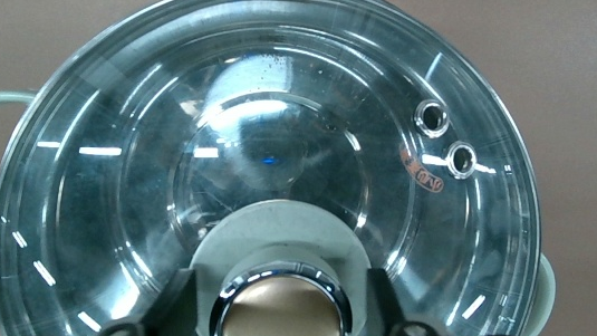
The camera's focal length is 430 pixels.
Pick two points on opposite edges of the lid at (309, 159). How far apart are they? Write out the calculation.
Physical size ≈ 23.1 cm
Endpoints: (4, 161), (528, 159)
Size in pixels = √((528 − 4)² + (161 − 159)²) = 524 px
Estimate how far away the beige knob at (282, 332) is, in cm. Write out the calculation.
Physical size ≈ 3.8 cm
Endpoints: (221, 332), (342, 332)
Size in pixels = 342 − 221 = 121 px
Distance from the camera = focal length × physical size ÷ size in pixels = 430 × 3.8 ÷ 121 = 13.5 cm
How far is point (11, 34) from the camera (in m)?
0.30
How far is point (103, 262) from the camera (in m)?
0.22
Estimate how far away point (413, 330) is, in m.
0.11
